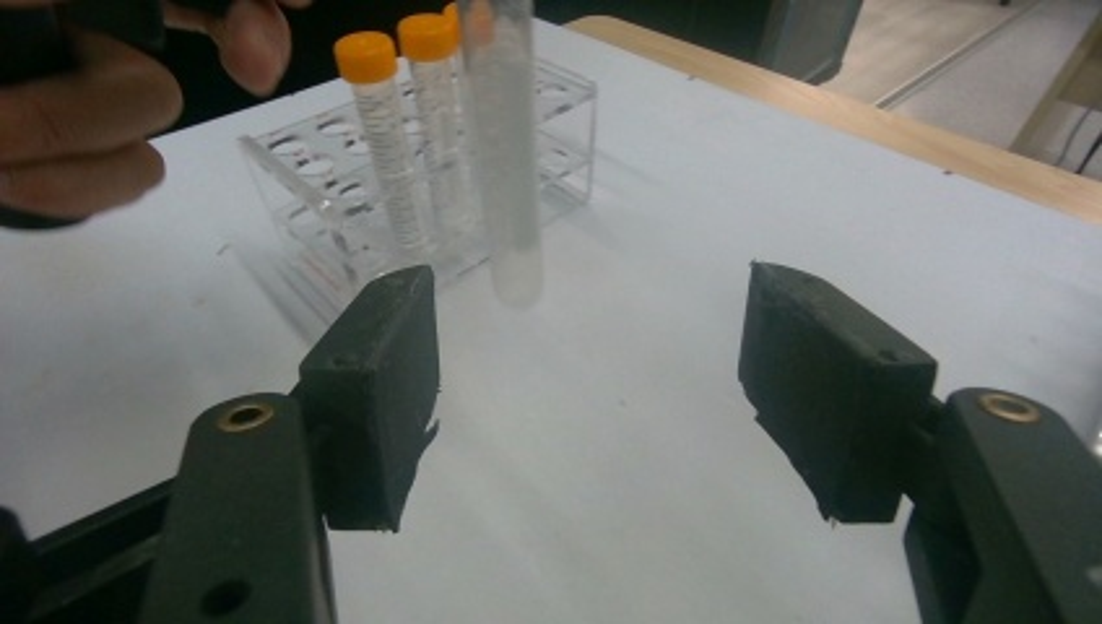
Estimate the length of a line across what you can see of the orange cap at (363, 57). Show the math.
Real span ≈ 2.1 cm
Edges: (336, 57), (396, 57)
Span in the image = 396 - 336 = 60 px
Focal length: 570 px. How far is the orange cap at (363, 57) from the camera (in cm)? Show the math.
Depth = focal length · real span / span in the image = 570 · 2.1 / 60 = 19.9 cm
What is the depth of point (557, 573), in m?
0.19
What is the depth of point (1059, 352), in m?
0.26
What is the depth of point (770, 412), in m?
0.10
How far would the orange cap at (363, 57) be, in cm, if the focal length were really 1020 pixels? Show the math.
Depth = focal length · real span / span in the image = 1020 · 2.1 / 60 = 35.7 cm
